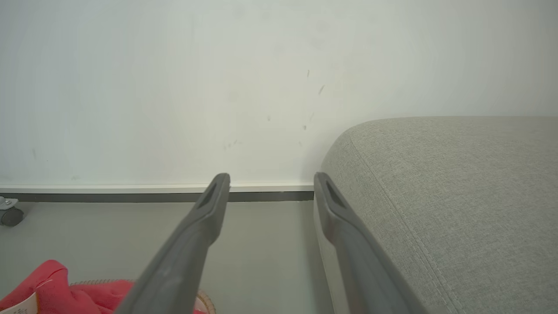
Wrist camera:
Checking the white wall at (174, 87) against the seat at (458, 182), the farther from the camera turns out to be the white wall.
The estimated depth of the spot at (254, 218) from the camera is 602 mm.
The camera sees the dark baseboard at (109, 196) at a depth of 642 mm.
Of the pair the spot at (278, 24) and the spot at (477, 169), the one farther out is the spot at (278, 24).
The spot at (290, 253) lies at roughly 520 mm from the camera.
The straight-line distance between the seat at (458, 182) and the white wall at (174, 87) is 518 mm.
